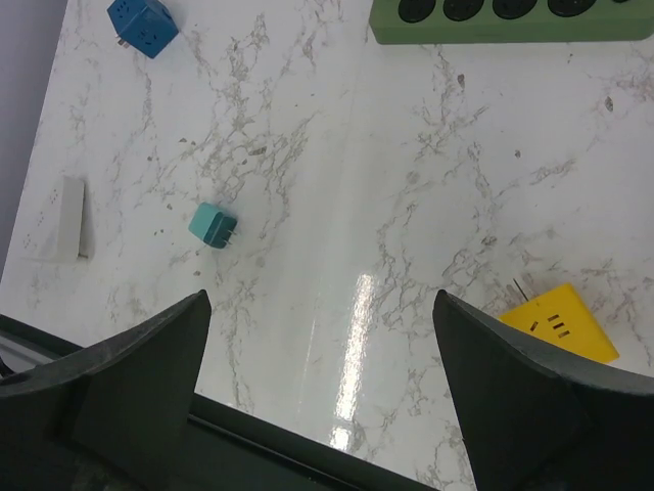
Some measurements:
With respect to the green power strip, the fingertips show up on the left side of the frame.
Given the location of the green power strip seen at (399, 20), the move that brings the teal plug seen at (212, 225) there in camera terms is 0.21 m to the right, 0.20 m up and 0.06 m back.
